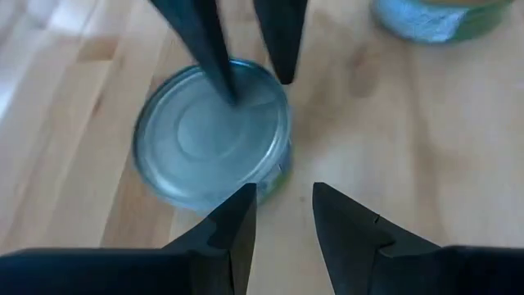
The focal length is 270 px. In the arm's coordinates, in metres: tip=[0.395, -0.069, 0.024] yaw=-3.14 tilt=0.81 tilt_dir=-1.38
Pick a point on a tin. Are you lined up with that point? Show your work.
Tin: at (205, 140)
Where the gripper would land if lowered vertically: (296, 214)
Offset right in the image ≈ -0.043 m
Offset up in the image ≈ 0.034 m
Image right, in the arm's axes = (cos(yaw), sin(yaw)) = (cos(-3.14), sin(-3.14)) = (-1.000, -0.002)
Image up, in the arm's axes = (-sin(yaw), cos(yaw)) = (0.002, -1.000)
Move = offset right · image right + offset up · image up = -0.043 · (-1.000, -0.002) + 0.034 · (0.002, -1.000) = (0.043, -0.034) m
New position = tip + move = (0.395, -0.069) + (0.043, -0.034) = (0.438, -0.103) m
Distance to move = √(0.043² + (-0.034)²) = 0.055 m
Lined up (within 0.02 m)? 0.055 ≥ 0.02, so no
